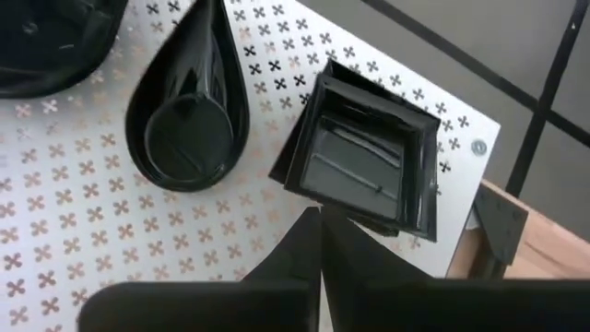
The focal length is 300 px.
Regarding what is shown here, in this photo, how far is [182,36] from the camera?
133mm

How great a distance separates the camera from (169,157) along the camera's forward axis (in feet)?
0.420

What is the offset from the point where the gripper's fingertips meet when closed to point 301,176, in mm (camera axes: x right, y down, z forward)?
(-6, -15, 23)

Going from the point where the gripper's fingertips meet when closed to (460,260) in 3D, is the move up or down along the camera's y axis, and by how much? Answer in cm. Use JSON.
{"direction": "down", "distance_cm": 7.3}

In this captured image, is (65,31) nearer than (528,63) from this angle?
Yes

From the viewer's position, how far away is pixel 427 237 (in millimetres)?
134

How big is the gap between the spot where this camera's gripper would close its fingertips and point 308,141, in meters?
0.039

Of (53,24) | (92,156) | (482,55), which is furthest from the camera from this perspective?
(482,55)

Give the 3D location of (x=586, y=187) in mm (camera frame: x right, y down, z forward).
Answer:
(1322, 85, 1333)

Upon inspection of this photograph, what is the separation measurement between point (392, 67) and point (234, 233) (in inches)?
5.16

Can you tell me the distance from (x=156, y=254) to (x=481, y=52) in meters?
1.690

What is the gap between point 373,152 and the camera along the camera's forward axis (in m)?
0.141

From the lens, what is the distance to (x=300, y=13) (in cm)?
17.5

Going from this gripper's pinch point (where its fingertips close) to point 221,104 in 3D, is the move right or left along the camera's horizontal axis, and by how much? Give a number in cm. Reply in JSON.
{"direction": "left", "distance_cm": 4.1}

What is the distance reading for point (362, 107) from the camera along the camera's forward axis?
0.454ft

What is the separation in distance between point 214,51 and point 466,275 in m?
0.309

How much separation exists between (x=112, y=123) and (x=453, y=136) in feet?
0.612

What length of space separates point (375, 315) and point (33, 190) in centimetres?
15.9

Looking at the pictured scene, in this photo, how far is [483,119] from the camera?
18.0cm

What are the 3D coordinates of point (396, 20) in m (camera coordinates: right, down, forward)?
(0.477, -0.677, 1.361)

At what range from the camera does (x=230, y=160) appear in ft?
0.435

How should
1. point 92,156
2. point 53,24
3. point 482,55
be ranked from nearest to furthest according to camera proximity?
point 53,24, point 92,156, point 482,55

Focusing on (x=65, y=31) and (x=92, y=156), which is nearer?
(x=65, y=31)

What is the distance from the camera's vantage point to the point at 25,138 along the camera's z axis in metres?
0.140

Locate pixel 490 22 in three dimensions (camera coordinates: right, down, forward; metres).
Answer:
(0.968, -0.713, 1.445)

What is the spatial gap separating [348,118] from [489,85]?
5.100 ft

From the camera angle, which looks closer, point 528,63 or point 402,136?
point 402,136
